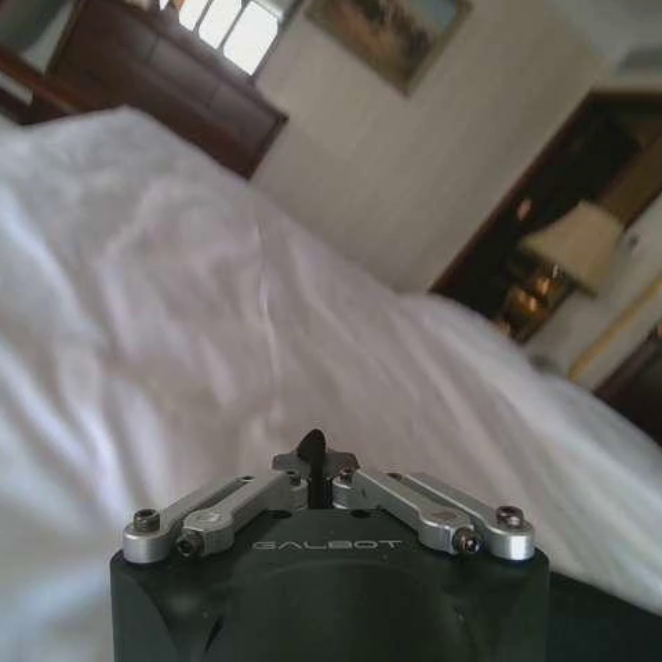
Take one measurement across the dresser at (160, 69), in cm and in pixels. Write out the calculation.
Physical size ≈ 114.4 cm
Endpoints: (67, 25), (281, 127)
Size in pixels = √((281 - 67)² + (127 - 25)²) = 237 px
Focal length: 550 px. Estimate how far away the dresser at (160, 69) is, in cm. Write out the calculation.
Distance from the camera = focal length · physical size / size in pixels = 550 · 114.4 / 237 = 265.5 cm
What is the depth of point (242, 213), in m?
1.13
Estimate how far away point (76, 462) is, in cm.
30.5
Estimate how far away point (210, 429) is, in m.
0.41
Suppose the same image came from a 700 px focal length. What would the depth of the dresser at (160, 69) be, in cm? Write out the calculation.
Distance from the camera = focal length · physical size / size in pixels = 700 · 114.4 / 237 = 337.9 cm
